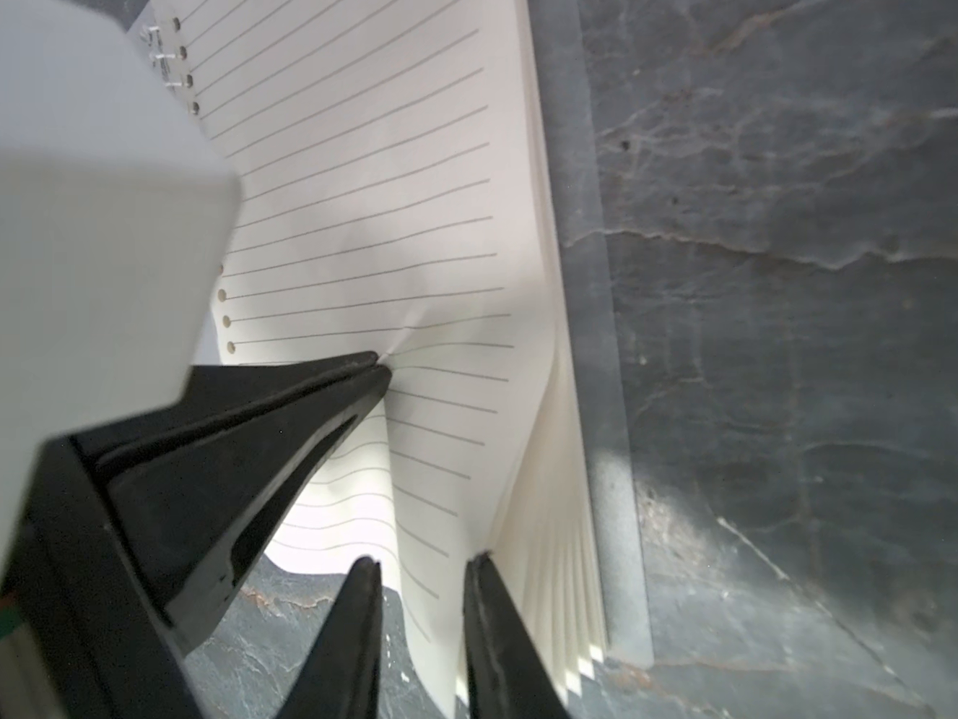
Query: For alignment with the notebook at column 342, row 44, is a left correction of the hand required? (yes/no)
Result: Yes.
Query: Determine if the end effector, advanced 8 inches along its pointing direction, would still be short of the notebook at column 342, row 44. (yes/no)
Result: No.
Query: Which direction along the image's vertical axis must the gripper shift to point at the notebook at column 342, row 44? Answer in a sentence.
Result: As shown by the wrist cam, the gripper reaches the notebook at column 342, row 44 in aim by moving up.
